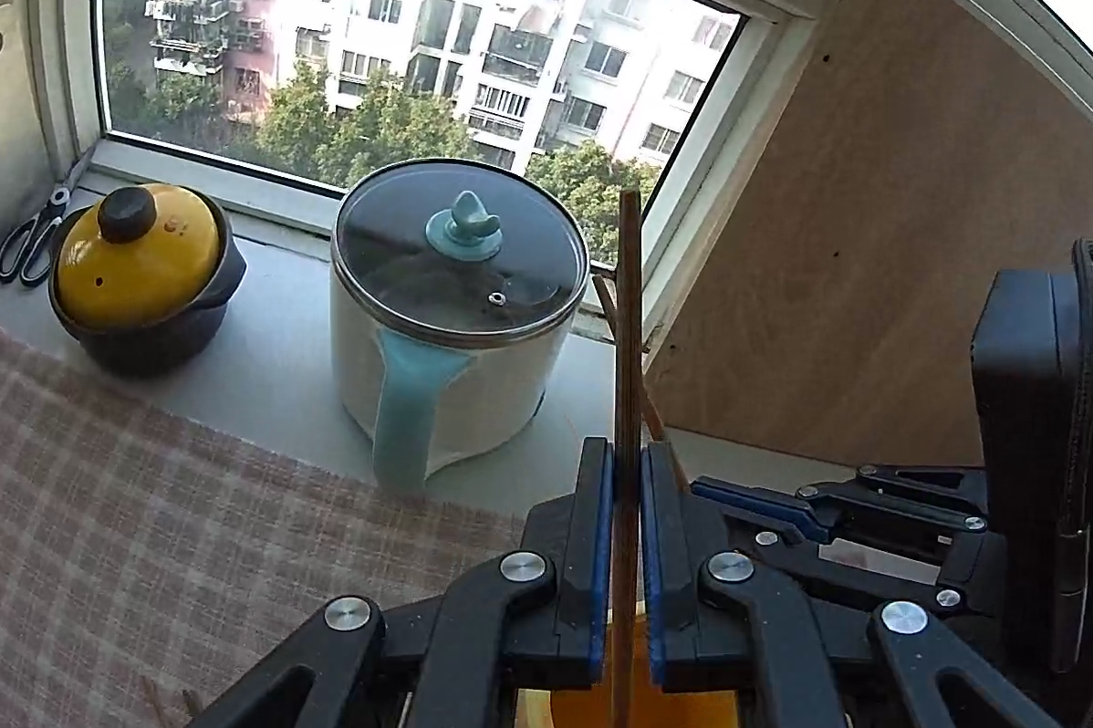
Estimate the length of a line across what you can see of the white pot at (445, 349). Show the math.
Real span ≈ 21.1 cm
Edge pixels: (459, 162), (459, 459)
Span in the image = 459 - 162 = 297 px
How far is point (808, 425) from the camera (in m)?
0.503
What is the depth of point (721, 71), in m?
0.411
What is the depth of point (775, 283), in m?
0.409
